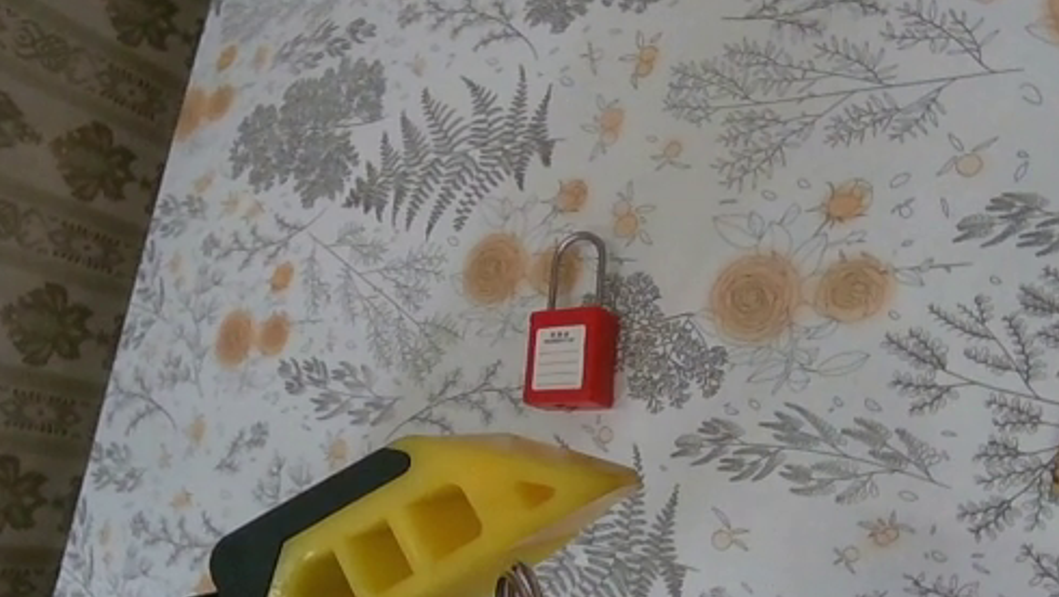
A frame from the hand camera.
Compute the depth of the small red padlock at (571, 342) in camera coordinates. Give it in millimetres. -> 390
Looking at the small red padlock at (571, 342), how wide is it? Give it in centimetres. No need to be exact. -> 4
